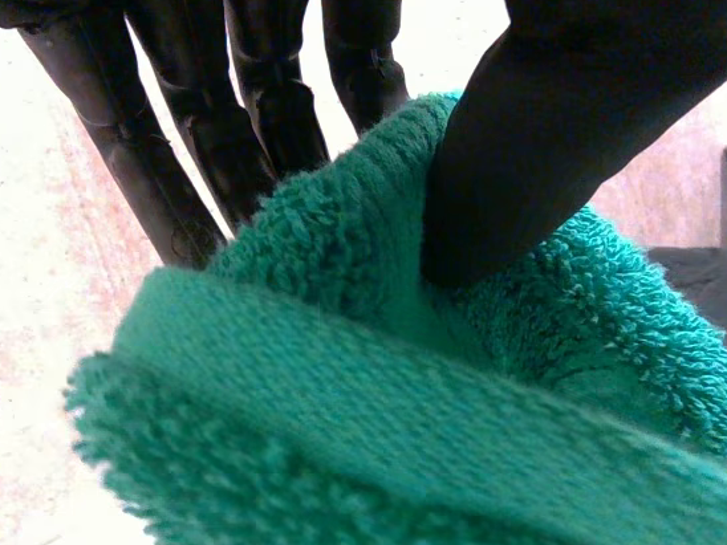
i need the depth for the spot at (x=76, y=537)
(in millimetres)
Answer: 595 millimetres.
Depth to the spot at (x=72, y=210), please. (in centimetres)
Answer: 61.8 centimetres.
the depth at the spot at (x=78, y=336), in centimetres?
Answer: 62.0 centimetres.
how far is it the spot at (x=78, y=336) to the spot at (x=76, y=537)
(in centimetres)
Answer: 24.1 centimetres.
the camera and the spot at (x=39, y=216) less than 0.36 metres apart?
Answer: No.
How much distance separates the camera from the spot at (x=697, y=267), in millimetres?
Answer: 613 millimetres.
